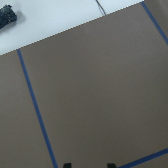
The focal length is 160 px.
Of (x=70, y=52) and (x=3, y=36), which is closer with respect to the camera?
(x=70, y=52)

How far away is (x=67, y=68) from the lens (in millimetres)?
452

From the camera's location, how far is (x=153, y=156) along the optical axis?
1.254 ft

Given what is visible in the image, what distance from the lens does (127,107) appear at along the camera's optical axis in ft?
1.361

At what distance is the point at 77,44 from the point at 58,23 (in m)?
0.177

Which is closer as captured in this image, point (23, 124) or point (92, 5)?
point (23, 124)

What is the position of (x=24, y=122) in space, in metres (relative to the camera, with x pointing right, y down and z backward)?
(-0.157, 0.101, -0.420)

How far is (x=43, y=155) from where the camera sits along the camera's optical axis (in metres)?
0.397

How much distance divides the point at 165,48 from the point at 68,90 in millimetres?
286

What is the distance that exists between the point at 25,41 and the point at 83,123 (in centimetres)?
36.4

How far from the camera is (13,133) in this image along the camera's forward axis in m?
0.414

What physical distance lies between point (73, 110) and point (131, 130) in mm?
152

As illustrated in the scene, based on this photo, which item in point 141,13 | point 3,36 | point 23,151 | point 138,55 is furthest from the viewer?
point 3,36

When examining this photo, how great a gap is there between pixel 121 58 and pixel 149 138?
0.698 ft

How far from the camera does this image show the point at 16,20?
605 millimetres

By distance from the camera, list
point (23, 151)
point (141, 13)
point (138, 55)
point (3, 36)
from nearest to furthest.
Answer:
1. point (23, 151)
2. point (138, 55)
3. point (141, 13)
4. point (3, 36)

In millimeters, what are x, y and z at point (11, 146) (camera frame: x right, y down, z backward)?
(-184, 160, -406)

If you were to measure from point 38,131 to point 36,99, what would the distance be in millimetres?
84

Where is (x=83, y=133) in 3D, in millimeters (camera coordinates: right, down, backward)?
(-1, 123, -405)

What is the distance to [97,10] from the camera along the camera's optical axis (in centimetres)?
59.1

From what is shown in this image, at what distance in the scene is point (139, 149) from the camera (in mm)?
388

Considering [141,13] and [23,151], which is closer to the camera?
[23,151]

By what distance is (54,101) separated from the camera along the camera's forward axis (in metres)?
0.429
